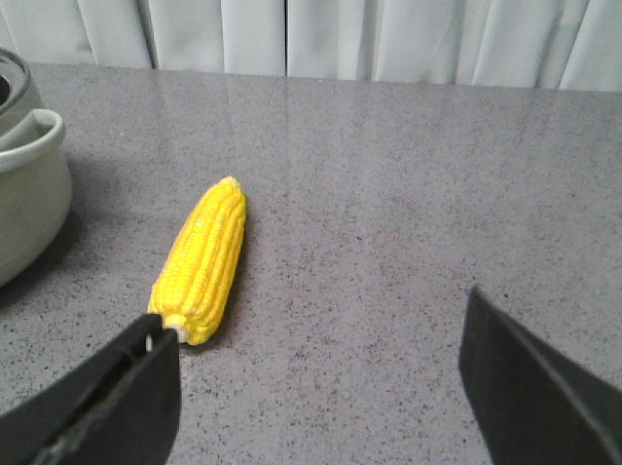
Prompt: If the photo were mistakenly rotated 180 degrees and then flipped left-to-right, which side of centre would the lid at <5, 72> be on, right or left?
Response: left

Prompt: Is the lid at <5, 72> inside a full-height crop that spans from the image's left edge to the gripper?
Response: yes

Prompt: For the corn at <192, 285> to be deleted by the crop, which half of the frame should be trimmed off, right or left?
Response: left

